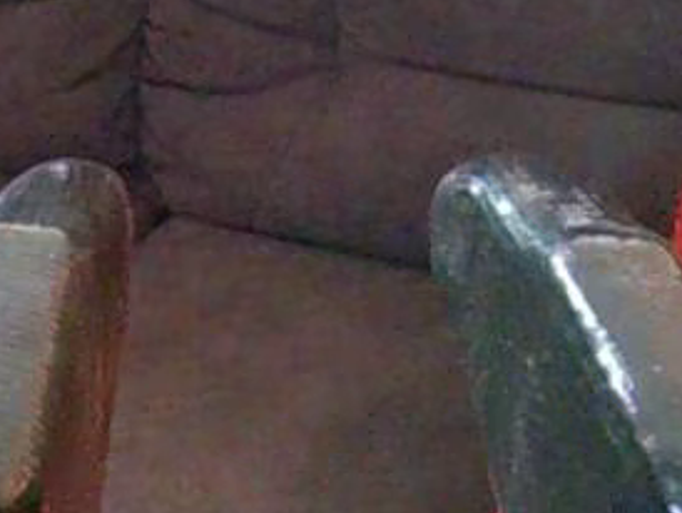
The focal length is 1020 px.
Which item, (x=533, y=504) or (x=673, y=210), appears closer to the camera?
(x=533, y=504)

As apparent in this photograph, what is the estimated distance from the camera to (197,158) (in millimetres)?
654

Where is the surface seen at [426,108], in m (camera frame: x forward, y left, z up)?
(0.586, -0.049, 0.085)

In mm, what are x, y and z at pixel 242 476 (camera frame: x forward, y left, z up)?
(476, 46, -100)

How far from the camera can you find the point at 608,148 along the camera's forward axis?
1.833 feet

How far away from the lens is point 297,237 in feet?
2.098

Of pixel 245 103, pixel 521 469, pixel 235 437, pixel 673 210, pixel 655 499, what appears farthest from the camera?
pixel 245 103

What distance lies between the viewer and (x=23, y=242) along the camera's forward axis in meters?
0.072

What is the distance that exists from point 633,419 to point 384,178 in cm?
54.4

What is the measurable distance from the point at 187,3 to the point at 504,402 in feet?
1.893

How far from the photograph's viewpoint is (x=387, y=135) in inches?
23.57

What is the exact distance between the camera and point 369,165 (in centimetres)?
60.7

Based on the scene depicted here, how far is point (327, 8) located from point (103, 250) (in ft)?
1.748

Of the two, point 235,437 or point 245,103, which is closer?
point 235,437

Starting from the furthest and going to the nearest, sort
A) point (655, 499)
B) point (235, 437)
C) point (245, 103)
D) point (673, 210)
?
point (245, 103), point (673, 210), point (235, 437), point (655, 499)

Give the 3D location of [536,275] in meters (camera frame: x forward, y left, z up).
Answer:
(0.077, -0.014, -0.001)

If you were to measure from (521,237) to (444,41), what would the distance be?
1.668 ft

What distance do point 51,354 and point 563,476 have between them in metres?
0.036

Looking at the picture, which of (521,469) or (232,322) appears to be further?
(232,322)

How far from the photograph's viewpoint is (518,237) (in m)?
0.081

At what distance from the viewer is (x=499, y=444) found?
0.089 meters

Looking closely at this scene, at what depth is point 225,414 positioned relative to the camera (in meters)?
0.507

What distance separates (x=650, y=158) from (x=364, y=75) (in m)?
0.163
